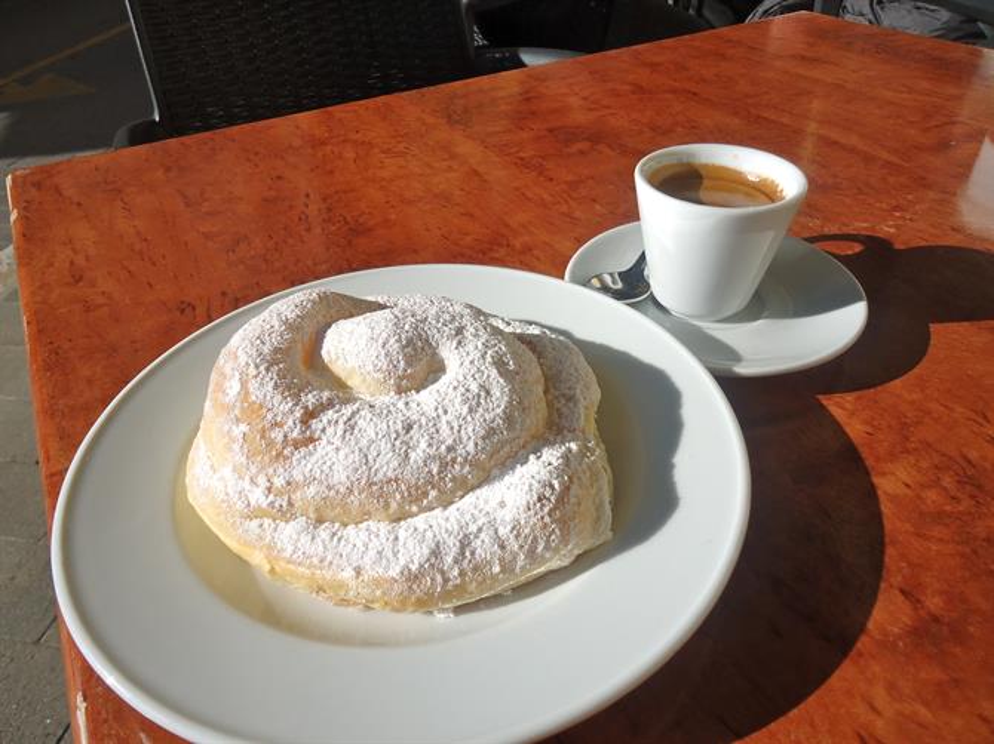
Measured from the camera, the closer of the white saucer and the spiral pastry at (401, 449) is the spiral pastry.
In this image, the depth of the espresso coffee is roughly 0.426 metres.
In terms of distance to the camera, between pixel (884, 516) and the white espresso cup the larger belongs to the white espresso cup.
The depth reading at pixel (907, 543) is 0.323 metres.
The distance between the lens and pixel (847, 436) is 0.359 metres.
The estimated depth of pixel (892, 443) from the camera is 0.355 metres.
